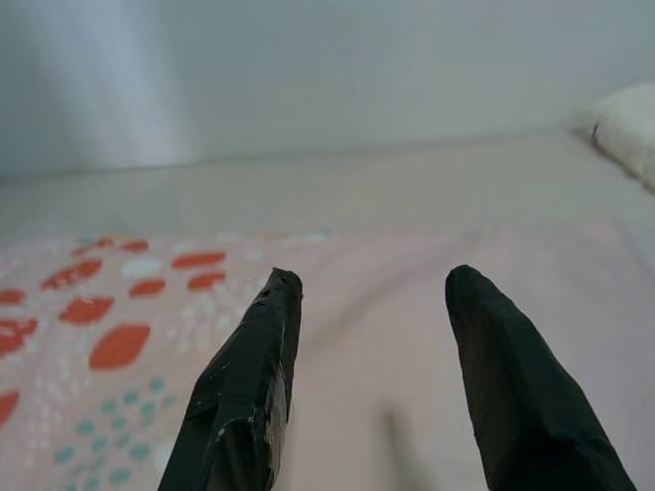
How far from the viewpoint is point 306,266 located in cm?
28.6

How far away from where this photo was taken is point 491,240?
1.032 feet

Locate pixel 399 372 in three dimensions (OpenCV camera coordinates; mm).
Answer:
(36, 66, 217)

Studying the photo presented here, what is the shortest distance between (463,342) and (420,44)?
80.2 cm

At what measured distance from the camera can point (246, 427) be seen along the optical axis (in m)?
0.061

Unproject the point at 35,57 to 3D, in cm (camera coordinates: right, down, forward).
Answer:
(-57.2, -36.6, 80.9)

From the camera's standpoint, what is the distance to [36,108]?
0.849 m

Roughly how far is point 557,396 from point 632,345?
8.77 inches

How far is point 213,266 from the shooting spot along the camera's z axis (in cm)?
29.7

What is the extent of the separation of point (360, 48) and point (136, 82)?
17.43 inches

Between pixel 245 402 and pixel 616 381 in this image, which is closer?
pixel 245 402

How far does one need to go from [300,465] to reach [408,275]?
0.134 m

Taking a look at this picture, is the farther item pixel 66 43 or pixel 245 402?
pixel 66 43

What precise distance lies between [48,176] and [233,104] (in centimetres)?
45.5

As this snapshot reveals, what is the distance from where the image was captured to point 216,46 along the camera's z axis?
2.590 ft

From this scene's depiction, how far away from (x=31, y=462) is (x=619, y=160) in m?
0.818

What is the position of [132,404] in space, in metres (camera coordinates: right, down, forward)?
(-0.102, 0.082, 0.216)

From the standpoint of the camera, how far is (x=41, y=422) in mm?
214

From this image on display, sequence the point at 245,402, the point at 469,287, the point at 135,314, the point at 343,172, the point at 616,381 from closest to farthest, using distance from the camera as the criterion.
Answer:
1. the point at 245,402
2. the point at 469,287
3. the point at 616,381
4. the point at 135,314
5. the point at 343,172

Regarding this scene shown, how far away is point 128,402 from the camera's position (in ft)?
0.712

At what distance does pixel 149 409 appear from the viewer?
0.698ft

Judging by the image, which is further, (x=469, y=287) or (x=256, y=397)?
(x=469, y=287)

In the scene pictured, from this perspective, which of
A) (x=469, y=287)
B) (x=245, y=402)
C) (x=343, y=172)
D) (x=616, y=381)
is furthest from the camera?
(x=343, y=172)
